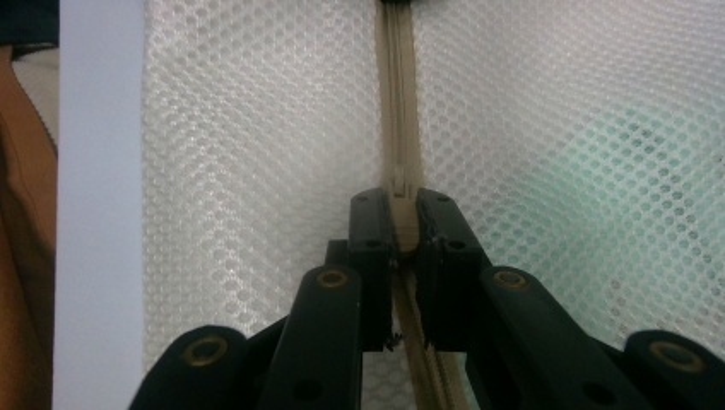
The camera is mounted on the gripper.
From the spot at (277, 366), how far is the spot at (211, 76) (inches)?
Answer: The estimated distance from the spot at (211, 76) to the spot at (277, 366) is 4.0 inches.
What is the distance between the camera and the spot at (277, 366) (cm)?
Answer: The spot at (277, 366) sits 4.9 centimeters from the camera.
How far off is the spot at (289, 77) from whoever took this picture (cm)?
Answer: The spot at (289, 77) appears at a camera distance of 12.3 centimeters.
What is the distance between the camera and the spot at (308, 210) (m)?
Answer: The distance between the lens and the spot at (308, 210) is 0.117 meters.
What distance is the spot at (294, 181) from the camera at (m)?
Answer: The spot at (294, 181) has a depth from the camera of 0.117 meters.
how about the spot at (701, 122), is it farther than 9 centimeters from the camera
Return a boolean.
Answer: True
